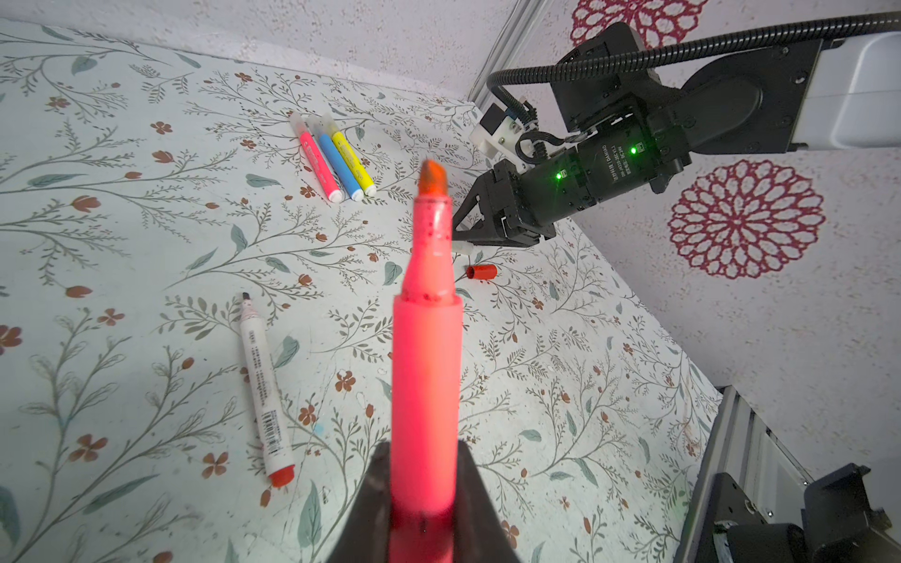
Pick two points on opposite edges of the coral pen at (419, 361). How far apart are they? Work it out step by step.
Physical span ≈ 1.4 cm
Edges: (392, 361), (461, 363)
Span in pixels = √((461 - 392)² + (363 - 361)²) = 69 px
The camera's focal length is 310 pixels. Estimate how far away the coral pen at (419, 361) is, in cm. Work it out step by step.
Depth = focal length × physical span / span in pixels = 310 × 1.4 / 69 = 6.3 cm
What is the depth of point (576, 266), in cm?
52.7
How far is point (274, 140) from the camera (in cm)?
36.8
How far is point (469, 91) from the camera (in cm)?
74.9
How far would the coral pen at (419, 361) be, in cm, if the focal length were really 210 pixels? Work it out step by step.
Depth = focal length × physical span / span in pixels = 210 × 1.4 / 69 = 4.3 cm
